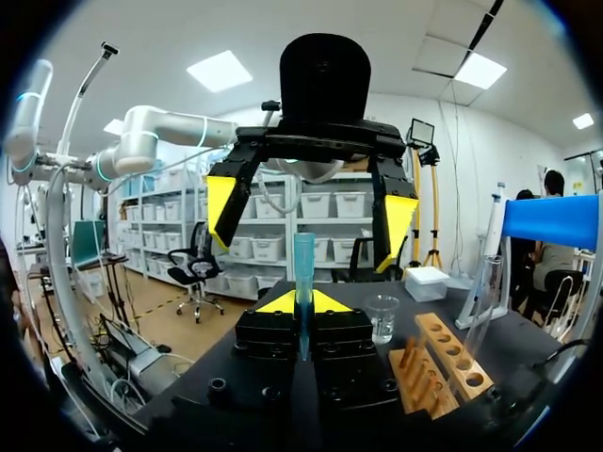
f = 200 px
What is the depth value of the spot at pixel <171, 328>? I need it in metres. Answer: 1.322 m
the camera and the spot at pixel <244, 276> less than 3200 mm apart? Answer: yes
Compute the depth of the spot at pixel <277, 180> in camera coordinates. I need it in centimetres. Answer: 194.3 cm
